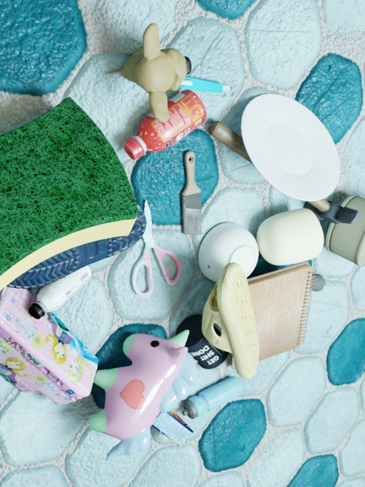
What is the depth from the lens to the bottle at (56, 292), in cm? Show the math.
Edge pixels: (28, 309), (91, 276)
Physical span across the line of sight ≈ 10.9 cm
Span in pixels = √((91 − 28)² + (309 − 276)²) = 71 px
Focal length ≈ 620 px
Depth = focal length × physical span ÷ span in pixels = 620 × 10.9 ÷ 71 = 95.2 cm
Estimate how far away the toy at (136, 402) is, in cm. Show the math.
Edge pixels: (187, 348), (106, 458)
Physical span across the line of sight ≈ 22.9 cm
Span in pixels = √((187 − 106)² + (458 − 348)²) = 137 px
Depth = focal length × physical span ÷ span in pixels = 620 × 22.9 ÷ 137 = 103.6 cm
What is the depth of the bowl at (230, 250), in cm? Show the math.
Edge pixels: (197, 253), (258, 252)
Physical span across the line of sight ≈ 10.9 cm
Span in pixels = √((258 − 197)² + (253 − 252)²) = 61 px
Depth = focal length × physical span ÷ span in pixels = 620 × 10.9 ÷ 61 = 110.8 cm
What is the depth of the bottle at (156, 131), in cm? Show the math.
Edge pixels: (126, 154), (201, 100)
Physical span across the line of sight ≈ 14.4 cm
Span in pixels = √((201 − 126)² + (154 − 100)²) = 92 px
Depth = focal length × physical span ÷ span in pixels = 620 × 14.4 ÷ 92 = 97.0 cm
